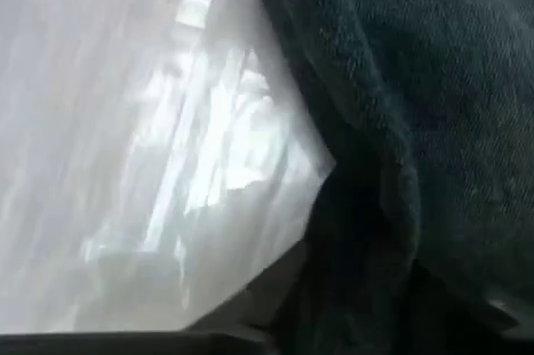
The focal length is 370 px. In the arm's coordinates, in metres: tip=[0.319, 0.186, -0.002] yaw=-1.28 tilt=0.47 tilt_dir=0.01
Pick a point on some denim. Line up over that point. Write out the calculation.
Denim: at (494, 91)
Where the gripper would land: (355, 258)
Offset right in the image ≈ 0.034 m
Offset up in the image ≈ 0.044 m
Image right, in the arm's axes = (cos(yaw), sin(yaw)) = (cos(-1.28), sin(-1.28)) = (0.287, -0.958)
Image up, in the arm's axes = (-sin(yaw), cos(yaw)) = (0.958, 0.287)
Move = offset right × image right + offset up × image up = 0.034 × (0.287, -0.958) + 0.044 × (0.958, 0.287) = (0.052, -0.020) m
Goal = tip + move = (0.319, 0.186) + (0.052, -0.020) = (0.371, 0.166) m
Length of the move = √(0.052² + (-0.020)²) = 0.056 m
Lined up before the move (within 0.02 m)? 0.056 ≥ 0.02, so no
